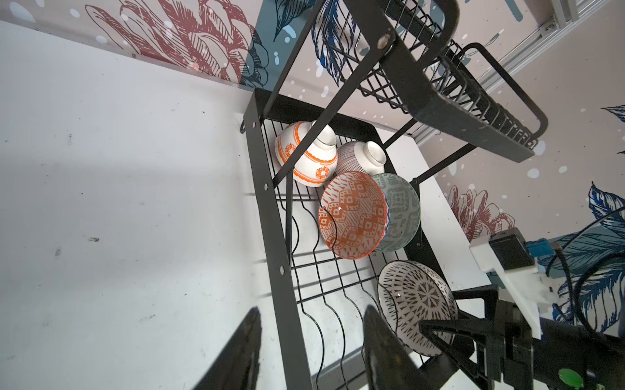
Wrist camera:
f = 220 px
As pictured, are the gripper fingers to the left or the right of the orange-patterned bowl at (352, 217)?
left
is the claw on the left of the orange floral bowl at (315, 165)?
Yes
